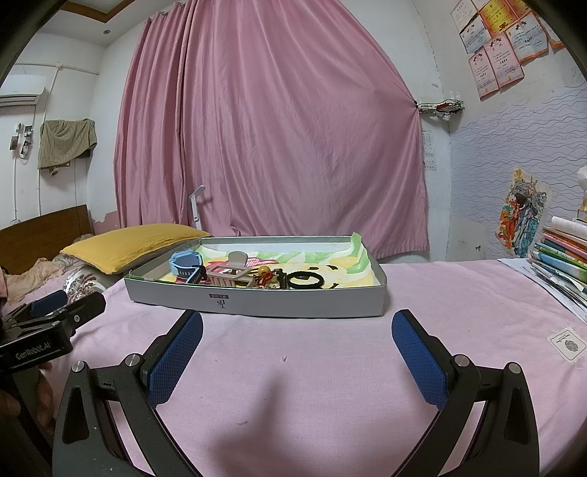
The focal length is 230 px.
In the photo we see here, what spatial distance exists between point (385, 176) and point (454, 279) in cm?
112.0

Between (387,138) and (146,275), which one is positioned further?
(387,138)

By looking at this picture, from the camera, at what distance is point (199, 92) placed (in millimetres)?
1275

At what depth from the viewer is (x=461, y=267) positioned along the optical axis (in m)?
0.328

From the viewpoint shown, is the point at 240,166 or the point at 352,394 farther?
the point at 240,166

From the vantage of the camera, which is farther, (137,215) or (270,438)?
(137,215)

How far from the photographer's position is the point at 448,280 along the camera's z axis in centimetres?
29.5

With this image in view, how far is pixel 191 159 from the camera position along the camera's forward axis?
56.12 inches

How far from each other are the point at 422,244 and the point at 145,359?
1.544m

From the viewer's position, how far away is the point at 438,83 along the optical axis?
3.341ft

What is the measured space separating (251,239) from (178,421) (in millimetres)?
399

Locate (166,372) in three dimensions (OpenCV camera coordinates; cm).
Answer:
(-5.0, 4.8, 6.7)

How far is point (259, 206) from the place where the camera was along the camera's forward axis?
4.779 ft

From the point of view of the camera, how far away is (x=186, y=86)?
3.980ft

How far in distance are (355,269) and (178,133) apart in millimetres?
1597

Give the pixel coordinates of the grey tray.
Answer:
(294, 306)

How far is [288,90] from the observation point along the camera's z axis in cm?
117.4

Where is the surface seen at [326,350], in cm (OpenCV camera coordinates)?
(2.8, 9.3, 18.7)
